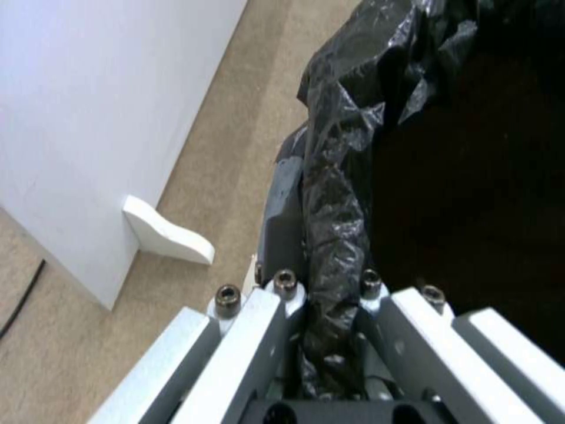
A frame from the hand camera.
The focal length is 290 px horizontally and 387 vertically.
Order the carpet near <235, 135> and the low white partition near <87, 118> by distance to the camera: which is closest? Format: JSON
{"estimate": "low white partition"}
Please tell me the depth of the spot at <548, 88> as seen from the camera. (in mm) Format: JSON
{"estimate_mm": 155}
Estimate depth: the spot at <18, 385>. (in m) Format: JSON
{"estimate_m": 0.453}
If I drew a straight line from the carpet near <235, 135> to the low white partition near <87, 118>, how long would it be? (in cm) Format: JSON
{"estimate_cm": 34.6}
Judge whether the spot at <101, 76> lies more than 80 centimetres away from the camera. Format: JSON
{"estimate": false}
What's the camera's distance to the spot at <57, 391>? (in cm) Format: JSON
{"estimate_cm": 45.0}
